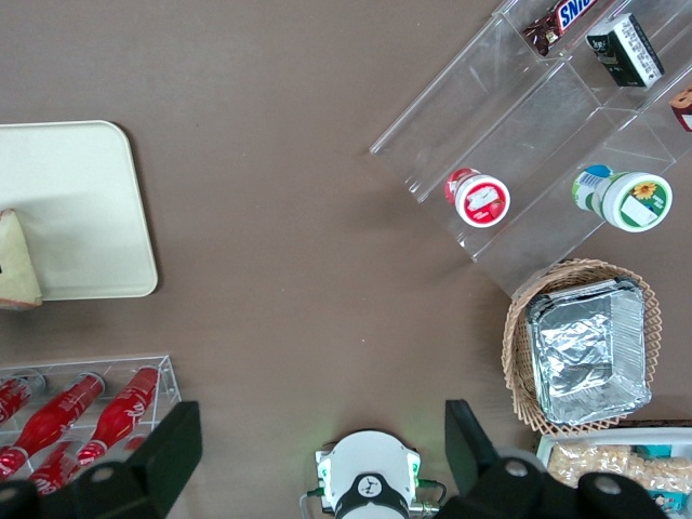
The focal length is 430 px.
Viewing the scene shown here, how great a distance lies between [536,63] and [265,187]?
392 mm

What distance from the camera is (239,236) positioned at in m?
0.628

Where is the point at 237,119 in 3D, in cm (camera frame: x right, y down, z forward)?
(-15.4, -18.3, 57.4)

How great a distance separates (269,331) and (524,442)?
0.504m

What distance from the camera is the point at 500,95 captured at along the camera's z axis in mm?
565

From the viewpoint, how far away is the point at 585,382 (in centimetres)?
61.6

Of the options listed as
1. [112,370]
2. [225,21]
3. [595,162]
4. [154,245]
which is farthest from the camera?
[112,370]

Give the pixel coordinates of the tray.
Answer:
[75,205]

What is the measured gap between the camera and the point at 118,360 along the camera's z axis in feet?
2.297

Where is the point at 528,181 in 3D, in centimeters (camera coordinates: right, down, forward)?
(24.5, -10.5, 60.1)

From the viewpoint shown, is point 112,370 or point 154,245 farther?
point 112,370

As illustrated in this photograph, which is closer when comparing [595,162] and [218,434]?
[595,162]

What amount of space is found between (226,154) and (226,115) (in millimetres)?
51

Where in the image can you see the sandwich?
(17, 266)

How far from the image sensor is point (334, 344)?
69.0 centimetres

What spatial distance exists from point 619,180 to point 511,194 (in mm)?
216

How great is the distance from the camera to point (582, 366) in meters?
0.611

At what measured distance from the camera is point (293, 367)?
0.705m

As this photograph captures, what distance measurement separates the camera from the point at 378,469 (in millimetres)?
715
